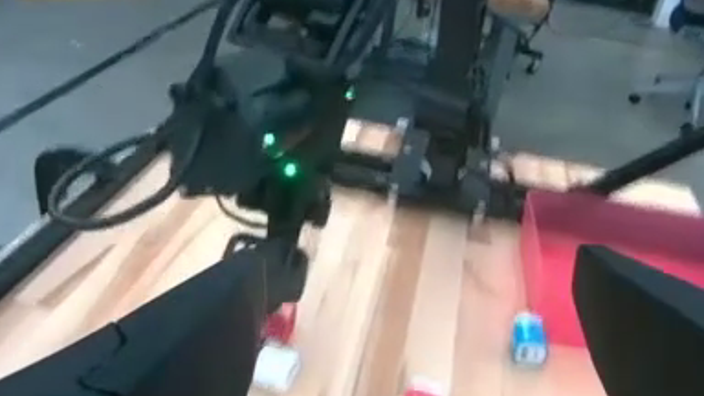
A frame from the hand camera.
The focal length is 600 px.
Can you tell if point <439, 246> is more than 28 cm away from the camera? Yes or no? Yes.
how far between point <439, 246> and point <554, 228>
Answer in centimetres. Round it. Roughly 14 cm in a straight line.
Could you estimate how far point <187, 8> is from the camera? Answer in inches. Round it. The depth is 171 in.
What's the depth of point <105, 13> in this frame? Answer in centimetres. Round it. I'd estimate 406 cm.
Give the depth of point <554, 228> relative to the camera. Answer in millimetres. Depth: 694 mm.
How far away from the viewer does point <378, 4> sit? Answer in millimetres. Around 361 mm.
